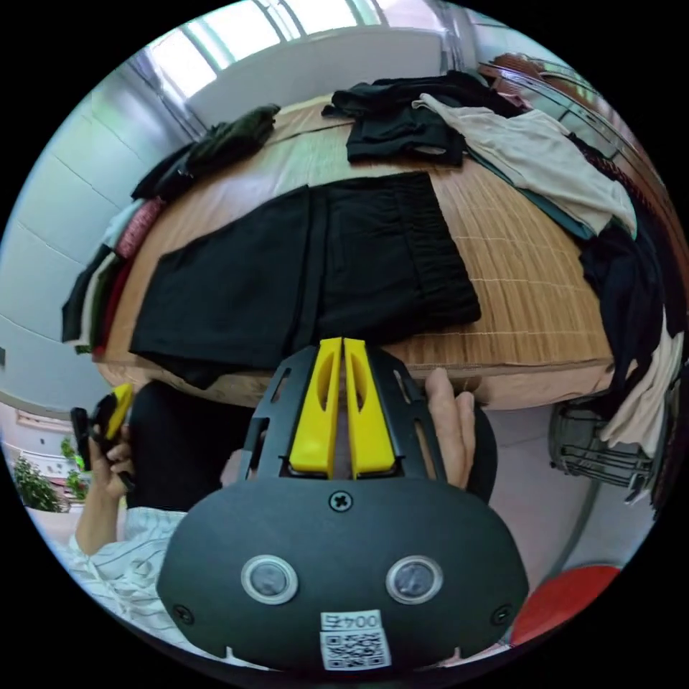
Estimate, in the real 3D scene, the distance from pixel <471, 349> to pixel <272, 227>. around 28.8 cm
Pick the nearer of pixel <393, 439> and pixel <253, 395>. pixel <393, 439>
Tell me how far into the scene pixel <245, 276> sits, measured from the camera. around 23.1 cm
